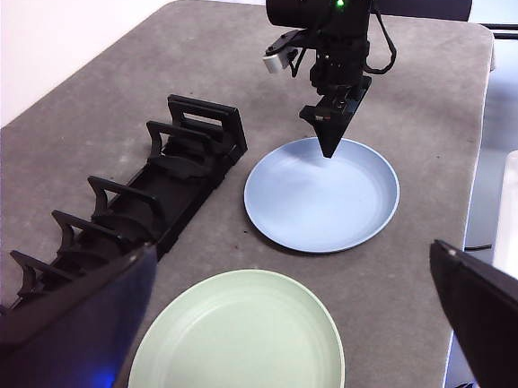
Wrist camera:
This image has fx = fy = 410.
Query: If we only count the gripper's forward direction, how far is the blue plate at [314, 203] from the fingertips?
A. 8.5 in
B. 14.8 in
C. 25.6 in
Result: B
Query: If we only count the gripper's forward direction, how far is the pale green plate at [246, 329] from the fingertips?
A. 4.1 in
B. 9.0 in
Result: B
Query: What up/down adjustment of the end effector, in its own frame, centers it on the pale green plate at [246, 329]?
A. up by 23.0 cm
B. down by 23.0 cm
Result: B
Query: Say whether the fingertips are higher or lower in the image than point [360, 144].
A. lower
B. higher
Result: A
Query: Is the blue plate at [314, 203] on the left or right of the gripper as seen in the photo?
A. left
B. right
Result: B
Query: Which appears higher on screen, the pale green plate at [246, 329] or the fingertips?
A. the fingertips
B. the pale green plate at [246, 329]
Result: A
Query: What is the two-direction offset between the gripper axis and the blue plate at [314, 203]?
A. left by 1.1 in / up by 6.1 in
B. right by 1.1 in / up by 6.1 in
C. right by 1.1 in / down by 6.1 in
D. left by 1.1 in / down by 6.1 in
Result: C
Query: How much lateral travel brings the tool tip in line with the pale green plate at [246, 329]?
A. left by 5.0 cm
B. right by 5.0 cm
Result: A
